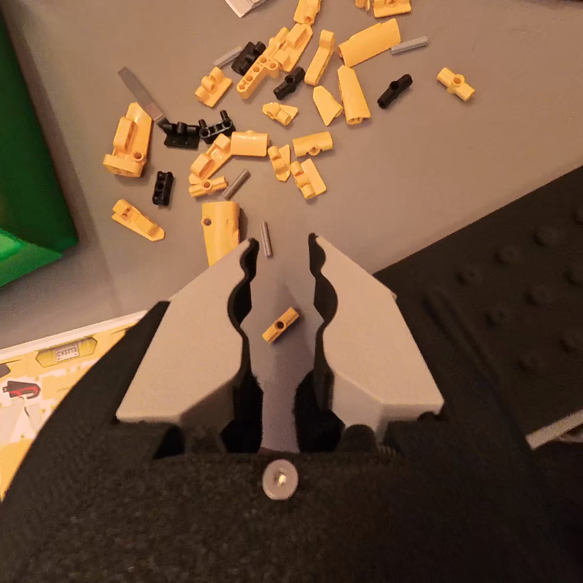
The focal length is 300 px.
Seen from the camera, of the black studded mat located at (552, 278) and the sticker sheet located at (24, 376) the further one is the sticker sheet.
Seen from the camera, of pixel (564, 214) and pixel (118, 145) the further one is pixel (118, 145).
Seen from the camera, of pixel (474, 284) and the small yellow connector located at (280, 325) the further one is the small yellow connector located at (280, 325).
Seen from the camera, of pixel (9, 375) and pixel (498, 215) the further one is pixel (9, 375).
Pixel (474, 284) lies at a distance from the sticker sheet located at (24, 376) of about 275 millimetres.
